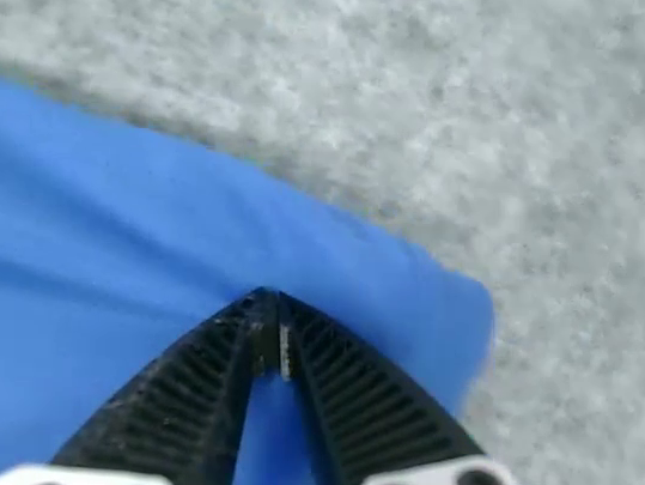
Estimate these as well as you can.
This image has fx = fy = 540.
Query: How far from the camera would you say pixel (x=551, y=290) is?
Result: Approx. 137 mm
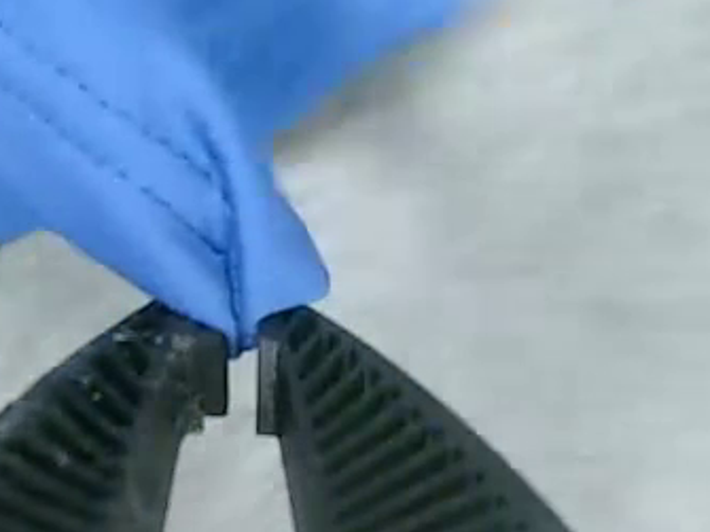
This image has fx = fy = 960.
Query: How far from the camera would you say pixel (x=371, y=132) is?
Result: Approx. 243 mm
